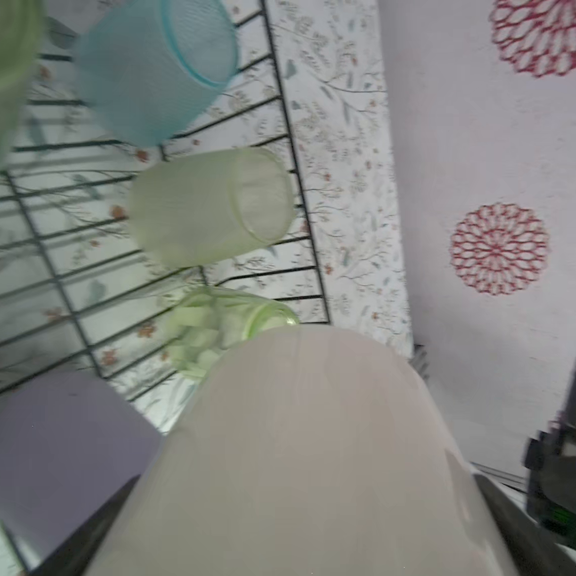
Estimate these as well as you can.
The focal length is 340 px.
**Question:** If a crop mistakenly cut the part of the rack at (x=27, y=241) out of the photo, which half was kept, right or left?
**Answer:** Right.

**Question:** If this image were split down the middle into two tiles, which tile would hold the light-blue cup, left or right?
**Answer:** Left.

